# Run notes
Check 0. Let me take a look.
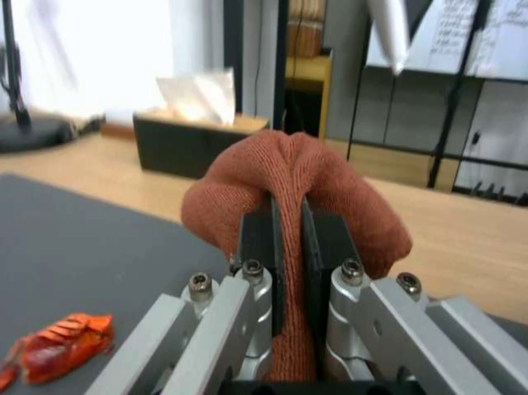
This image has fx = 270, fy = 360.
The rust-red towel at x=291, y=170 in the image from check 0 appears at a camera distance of 13.7 cm.
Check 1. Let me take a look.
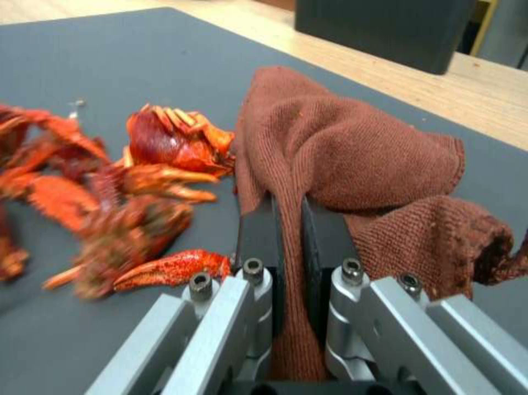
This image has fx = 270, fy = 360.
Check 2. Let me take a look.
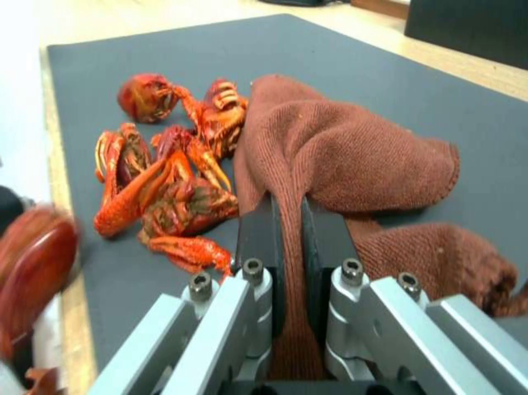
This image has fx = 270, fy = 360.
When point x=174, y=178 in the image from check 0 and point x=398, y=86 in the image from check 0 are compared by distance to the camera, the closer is point x=174, y=178 in the image from check 0.
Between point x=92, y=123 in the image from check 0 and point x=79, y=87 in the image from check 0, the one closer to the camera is point x=92, y=123 in the image from check 0.
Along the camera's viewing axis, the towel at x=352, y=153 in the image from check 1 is 14.6 cm out.
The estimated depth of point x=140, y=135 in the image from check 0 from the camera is 45.2 cm.
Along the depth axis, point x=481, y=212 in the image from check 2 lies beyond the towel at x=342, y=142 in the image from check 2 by 2.8 cm.
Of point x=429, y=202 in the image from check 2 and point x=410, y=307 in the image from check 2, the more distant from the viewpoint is point x=429, y=202 in the image from check 2.
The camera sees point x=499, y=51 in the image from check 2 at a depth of 36.7 cm.
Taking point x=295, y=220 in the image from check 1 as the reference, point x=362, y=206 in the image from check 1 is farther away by 3.7 cm.
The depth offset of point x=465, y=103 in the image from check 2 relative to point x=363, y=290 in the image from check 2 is 19.9 cm.
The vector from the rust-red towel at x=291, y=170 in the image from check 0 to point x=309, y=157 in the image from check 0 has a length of 1.1 cm.
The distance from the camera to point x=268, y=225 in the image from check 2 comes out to 10.8 cm.
